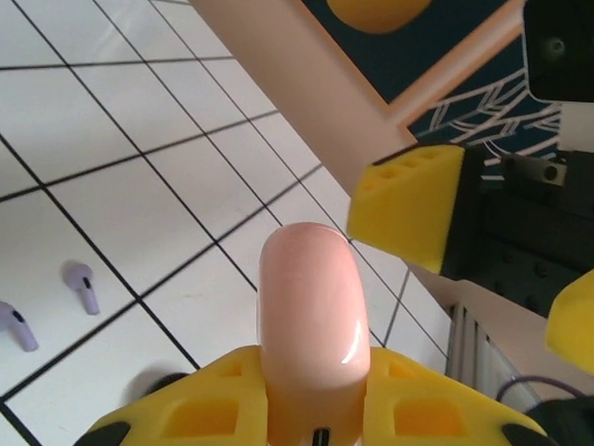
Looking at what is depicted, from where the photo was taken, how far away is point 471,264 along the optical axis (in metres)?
0.204

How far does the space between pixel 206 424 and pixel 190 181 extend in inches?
14.05

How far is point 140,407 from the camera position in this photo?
0.226ft

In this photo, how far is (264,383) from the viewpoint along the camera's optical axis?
0.075 metres

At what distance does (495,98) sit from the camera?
0.596 m

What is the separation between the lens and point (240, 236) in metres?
0.417

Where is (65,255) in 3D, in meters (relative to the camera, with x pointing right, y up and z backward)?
(-0.148, -0.021, -0.284)

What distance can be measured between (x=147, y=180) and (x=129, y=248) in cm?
7.5

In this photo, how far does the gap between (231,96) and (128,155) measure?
0.221 m

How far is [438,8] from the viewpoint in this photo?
1.917ft

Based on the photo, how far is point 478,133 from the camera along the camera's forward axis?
2.034 feet

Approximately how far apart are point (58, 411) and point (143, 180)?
191mm

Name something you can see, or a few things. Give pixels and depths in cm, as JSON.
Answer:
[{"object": "pink case", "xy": [314, 350], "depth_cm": 7.4}]

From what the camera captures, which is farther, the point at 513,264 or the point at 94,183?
the point at 94,183

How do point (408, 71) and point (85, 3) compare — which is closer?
point (85, 3)

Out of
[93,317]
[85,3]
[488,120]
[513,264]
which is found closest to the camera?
[513,264]

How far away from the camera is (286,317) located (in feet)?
0.254

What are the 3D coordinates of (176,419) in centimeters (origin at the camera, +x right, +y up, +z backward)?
(-1.9, -3.0, -6.9)
